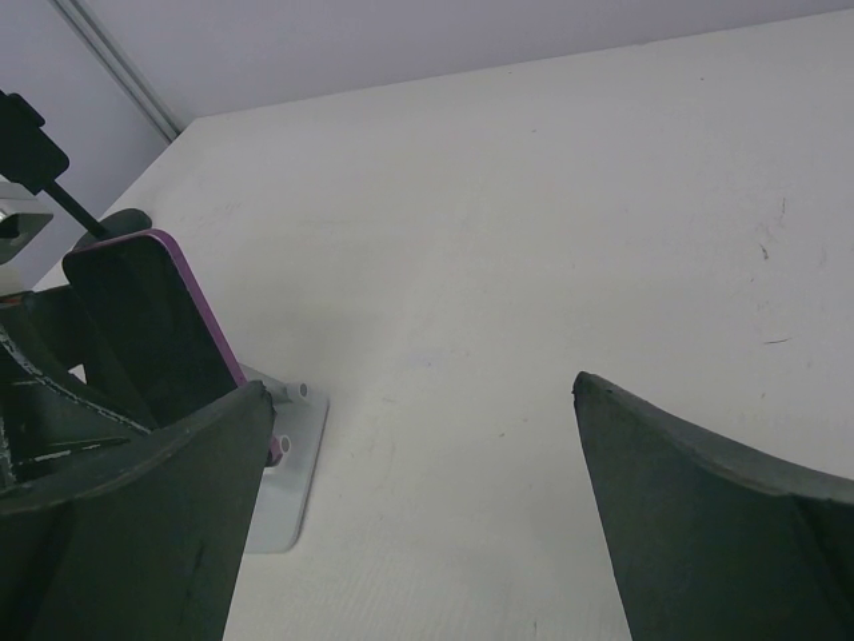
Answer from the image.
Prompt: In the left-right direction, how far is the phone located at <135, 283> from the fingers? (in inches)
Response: left by 5.9in

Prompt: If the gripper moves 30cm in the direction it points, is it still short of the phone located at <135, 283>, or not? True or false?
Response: false

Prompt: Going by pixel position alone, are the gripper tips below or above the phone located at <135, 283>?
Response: below

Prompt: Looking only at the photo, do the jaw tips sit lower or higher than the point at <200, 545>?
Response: higher

